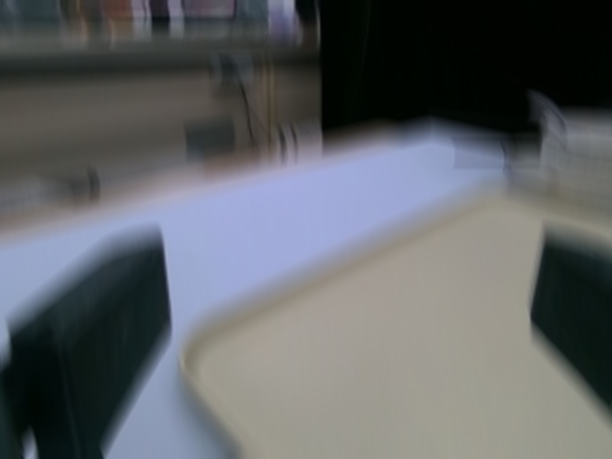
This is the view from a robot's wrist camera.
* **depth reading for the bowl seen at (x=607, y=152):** 37 cm
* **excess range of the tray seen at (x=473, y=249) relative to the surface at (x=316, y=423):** 15 cm
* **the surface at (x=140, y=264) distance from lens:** 8 cm
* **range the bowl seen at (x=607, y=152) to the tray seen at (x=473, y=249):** 16 cm
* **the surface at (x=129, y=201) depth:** 48 cm
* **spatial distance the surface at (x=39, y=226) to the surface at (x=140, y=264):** 43 cm
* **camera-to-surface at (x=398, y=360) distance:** 23 cm
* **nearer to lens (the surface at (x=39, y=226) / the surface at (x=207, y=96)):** the surface at (x=39, y=226)
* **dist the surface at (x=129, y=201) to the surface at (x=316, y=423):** 38 cm
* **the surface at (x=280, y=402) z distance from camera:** 20 cm
